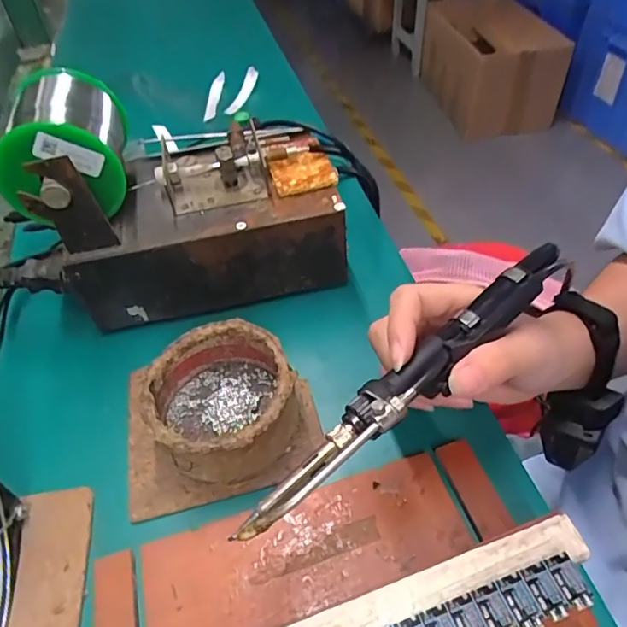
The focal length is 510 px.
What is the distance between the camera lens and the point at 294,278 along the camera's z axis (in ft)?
1.17

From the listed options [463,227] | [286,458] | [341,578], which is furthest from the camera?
[463,227]

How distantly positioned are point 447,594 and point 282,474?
0.11 meters

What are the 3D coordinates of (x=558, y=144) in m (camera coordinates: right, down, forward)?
(0.972, -0.670, 2.022)

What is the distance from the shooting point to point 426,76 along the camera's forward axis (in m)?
2.35

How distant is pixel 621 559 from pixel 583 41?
79.90 inches

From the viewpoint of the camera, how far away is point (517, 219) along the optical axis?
2.13 m

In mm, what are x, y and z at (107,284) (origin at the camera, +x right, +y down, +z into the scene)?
(-132, -19, 325)

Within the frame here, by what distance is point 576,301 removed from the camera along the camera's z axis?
0.32 m

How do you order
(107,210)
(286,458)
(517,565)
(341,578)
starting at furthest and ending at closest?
1. (107,210)
2. (286,458)
3. (341,578)
4. (517,565)

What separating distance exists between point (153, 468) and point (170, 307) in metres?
0.11

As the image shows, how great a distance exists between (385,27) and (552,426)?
104.28 inches

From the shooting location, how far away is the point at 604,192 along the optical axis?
2.07m

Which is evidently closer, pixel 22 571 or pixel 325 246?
pixel 22 571

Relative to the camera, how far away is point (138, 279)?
32.9cm

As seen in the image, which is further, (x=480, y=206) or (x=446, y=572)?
(x=480, y=206)

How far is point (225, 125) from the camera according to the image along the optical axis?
1.906 ft

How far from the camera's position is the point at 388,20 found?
2.50 m

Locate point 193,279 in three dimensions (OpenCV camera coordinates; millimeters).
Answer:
(-79, -22, 336)

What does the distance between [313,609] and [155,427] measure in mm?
113

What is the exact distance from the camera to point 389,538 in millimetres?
248

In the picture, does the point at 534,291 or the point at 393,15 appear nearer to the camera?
the point at 534,291

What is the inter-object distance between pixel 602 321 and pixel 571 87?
2010 millimetres
